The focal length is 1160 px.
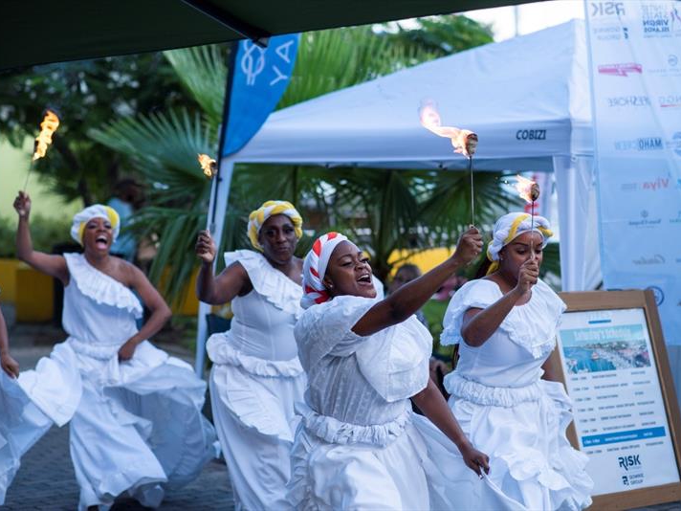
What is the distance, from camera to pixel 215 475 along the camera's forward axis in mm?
8841

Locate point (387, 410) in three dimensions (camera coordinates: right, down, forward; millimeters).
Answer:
(177, 578, 4346)

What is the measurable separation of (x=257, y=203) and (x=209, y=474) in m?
3.11

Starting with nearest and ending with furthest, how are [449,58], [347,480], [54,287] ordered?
[347,480] < [449,58] < [54,287]

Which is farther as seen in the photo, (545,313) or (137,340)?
(137,340)

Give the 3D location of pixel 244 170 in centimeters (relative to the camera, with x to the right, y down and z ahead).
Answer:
(-93, -82, 1129)

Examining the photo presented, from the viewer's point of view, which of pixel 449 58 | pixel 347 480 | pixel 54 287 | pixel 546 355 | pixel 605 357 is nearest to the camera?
pixel 347 480

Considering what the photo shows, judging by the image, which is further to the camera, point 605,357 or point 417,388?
point 605,357

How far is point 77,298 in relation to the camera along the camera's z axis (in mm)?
7503

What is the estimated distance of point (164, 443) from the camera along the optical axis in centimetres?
784

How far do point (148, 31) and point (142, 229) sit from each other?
6.07m

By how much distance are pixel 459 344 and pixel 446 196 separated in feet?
20.3

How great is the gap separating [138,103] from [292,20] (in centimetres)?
1182

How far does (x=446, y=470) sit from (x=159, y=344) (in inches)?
450

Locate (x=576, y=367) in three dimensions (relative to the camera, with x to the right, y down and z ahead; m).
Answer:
(1.29, 0.61, 6.34)

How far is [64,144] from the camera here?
56.5 ft

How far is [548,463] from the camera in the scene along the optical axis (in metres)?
5.29

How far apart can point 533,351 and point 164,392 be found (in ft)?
10.4

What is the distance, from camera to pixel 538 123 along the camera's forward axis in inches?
325

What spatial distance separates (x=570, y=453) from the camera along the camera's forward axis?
5.49 m

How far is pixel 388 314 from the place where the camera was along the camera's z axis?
3.95m

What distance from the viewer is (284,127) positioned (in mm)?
9311

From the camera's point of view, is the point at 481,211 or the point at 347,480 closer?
the point at 347,480
